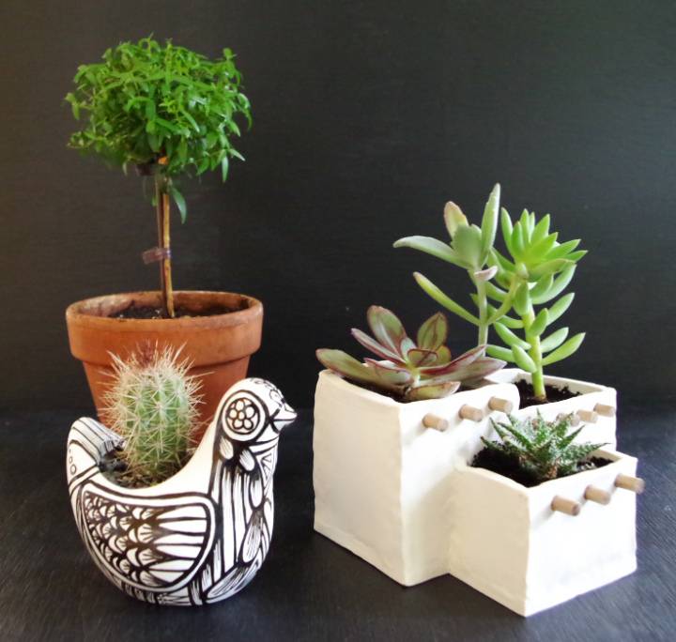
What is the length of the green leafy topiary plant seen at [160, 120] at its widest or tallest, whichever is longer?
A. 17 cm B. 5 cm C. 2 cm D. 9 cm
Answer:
A
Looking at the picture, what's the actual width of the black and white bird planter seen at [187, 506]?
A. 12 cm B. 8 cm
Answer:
A
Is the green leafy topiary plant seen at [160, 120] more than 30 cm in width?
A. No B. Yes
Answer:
A
